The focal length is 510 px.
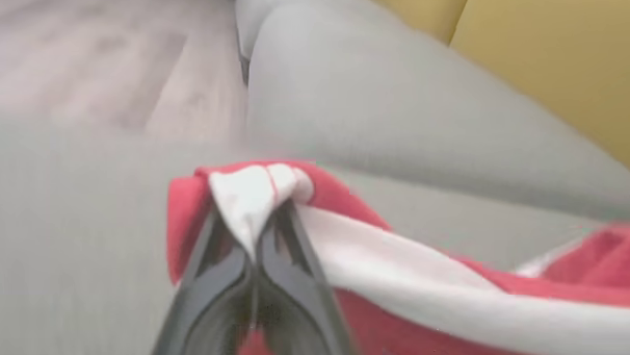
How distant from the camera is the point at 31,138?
352 mm

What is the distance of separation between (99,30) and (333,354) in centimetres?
218.5

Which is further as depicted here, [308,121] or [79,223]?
[308,121]

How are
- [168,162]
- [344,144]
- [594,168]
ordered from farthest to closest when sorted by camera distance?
[594,168], [344,144], [168,162]

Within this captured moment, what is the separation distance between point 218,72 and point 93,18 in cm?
69.9

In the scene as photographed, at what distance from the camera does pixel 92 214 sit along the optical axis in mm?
285

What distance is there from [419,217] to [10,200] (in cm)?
28.7

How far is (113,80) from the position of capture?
151.2 centimetres

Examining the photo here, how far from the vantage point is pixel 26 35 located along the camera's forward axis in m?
1.652

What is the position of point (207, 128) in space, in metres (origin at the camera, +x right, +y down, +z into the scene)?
(-0.296, -0.134, 1.378)

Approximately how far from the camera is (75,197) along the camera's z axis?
0.297 m

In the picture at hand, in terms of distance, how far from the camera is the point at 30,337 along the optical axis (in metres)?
0.200

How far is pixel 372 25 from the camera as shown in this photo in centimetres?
134.7

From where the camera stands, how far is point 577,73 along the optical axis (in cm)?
112.0

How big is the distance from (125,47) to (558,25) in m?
1.433

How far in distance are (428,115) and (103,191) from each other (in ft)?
1.791

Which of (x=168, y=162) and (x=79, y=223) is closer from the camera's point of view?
(x=79, y=223)

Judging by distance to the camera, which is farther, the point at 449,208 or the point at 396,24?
the point at 396,24

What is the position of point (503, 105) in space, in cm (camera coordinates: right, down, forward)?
(31.5, -12.1, 89.8)

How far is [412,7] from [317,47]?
1.153 m

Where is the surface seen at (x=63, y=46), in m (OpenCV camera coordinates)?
(-0.872, -0.457, 1.666)

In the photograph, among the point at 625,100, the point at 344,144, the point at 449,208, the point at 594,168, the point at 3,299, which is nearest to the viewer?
the point at 3,299

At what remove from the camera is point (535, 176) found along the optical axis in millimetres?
693
